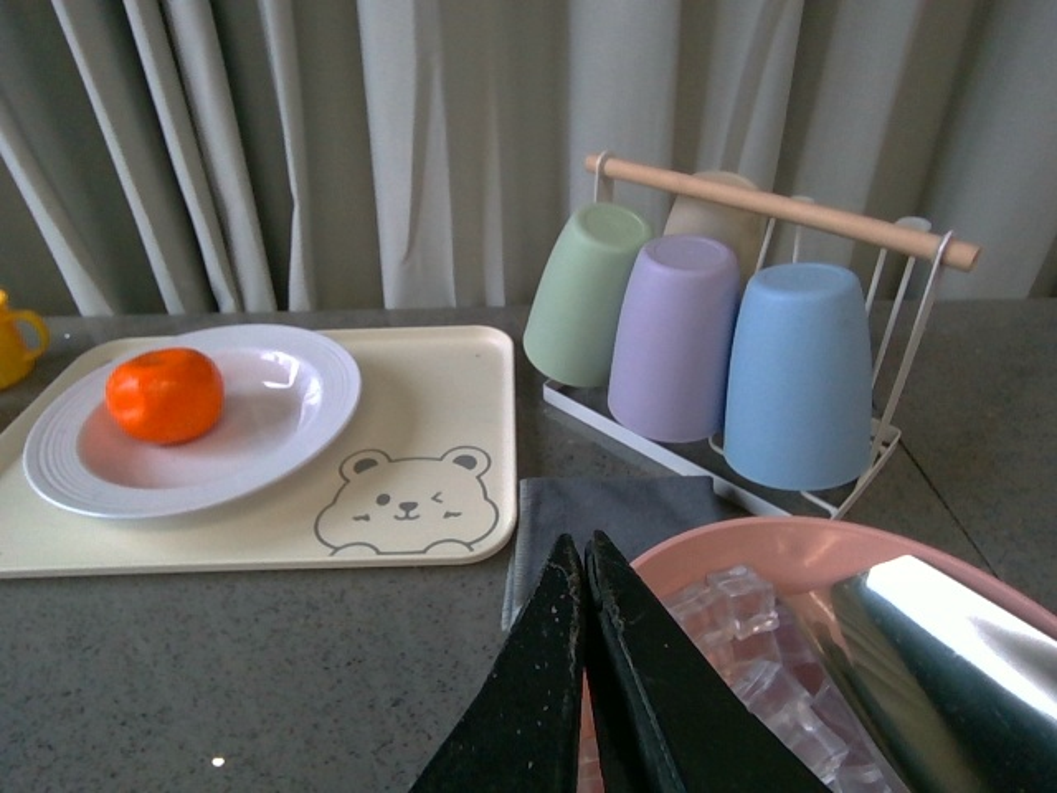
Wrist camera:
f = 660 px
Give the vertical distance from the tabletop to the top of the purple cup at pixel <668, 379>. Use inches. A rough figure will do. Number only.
6
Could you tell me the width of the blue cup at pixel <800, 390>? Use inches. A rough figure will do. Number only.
3
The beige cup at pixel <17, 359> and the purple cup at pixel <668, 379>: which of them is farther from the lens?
beige cup
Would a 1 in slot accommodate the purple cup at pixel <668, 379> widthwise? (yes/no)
no
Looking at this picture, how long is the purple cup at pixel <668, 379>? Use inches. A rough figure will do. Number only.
5
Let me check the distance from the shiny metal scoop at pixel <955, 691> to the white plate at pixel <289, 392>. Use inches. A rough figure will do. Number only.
18
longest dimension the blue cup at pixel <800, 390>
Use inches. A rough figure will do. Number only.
5
